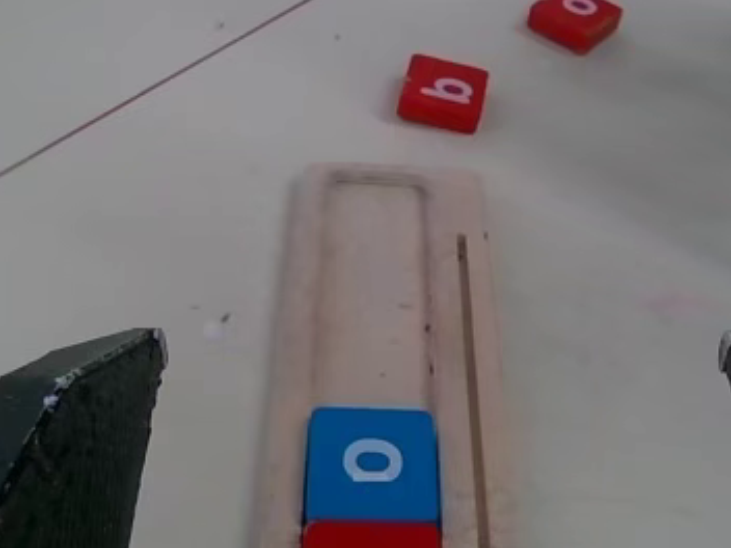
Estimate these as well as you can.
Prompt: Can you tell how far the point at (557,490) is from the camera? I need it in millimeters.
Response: 189 mm

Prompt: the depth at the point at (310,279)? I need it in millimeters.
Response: 227 mm

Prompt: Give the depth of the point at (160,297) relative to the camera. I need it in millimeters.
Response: 218 mm

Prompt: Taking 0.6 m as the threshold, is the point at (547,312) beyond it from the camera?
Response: No

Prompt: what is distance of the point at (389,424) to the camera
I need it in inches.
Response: 7.6 in

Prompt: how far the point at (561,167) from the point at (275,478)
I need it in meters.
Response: 0.149 m

